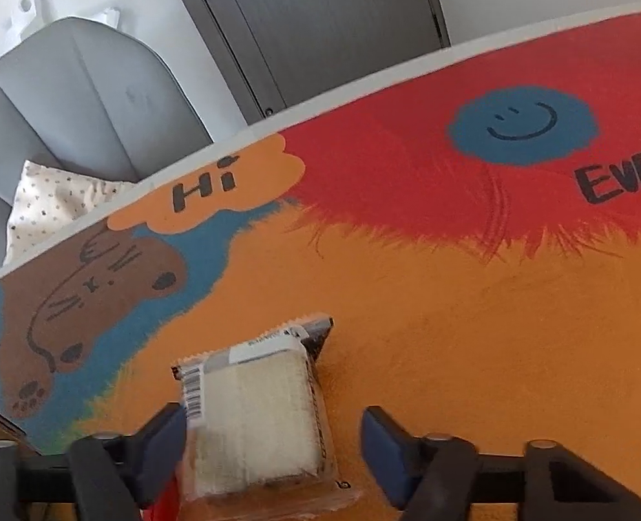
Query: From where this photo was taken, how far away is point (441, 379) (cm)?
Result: 17.3 centimetres
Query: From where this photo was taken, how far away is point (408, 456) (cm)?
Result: 9.2 centimetres
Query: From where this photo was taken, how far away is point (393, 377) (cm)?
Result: 18.1 centimetres
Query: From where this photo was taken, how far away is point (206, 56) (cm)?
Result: 160.7 centimetres
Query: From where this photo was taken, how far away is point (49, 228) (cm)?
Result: 66.5 centimetres
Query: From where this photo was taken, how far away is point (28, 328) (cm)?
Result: 29.4 centimetres
